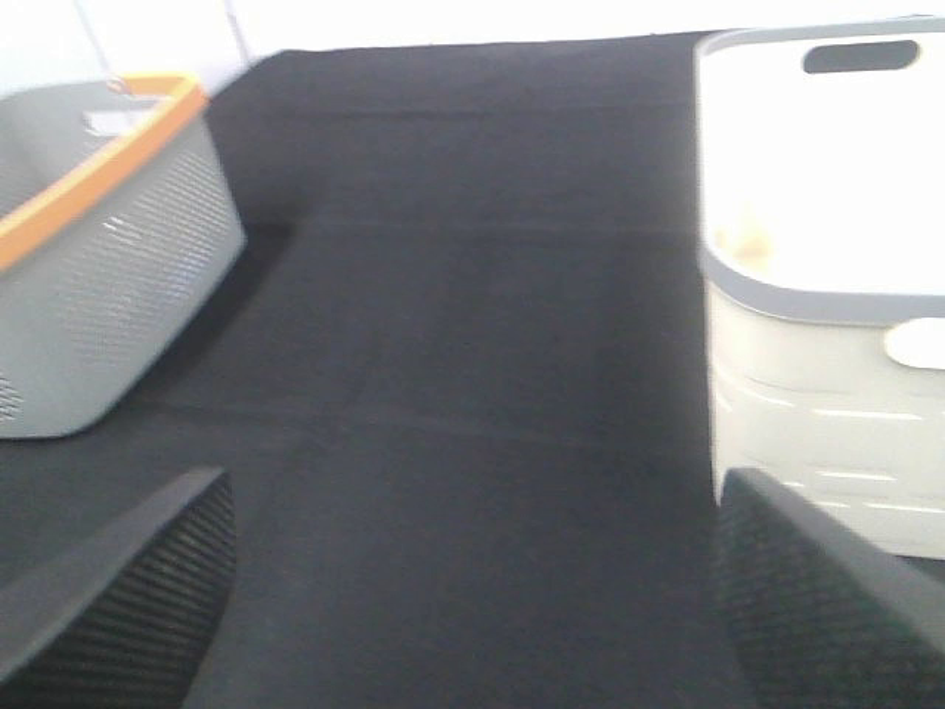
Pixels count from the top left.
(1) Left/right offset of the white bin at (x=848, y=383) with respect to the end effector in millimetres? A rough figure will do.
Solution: The lateral shift required before the jaws line up with the white bin at (x=848, y=383) is 184mm to the right.
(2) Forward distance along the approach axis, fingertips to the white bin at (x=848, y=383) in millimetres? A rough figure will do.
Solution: Moving straight along its axis, the tool tip reaches the level of the white bin at (x=848, y=383) after 219mm.
